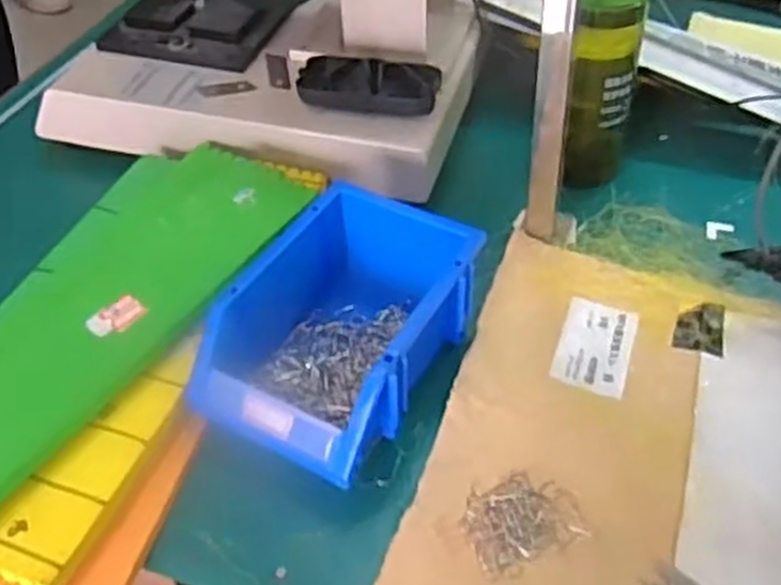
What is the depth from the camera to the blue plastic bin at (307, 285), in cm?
55.6
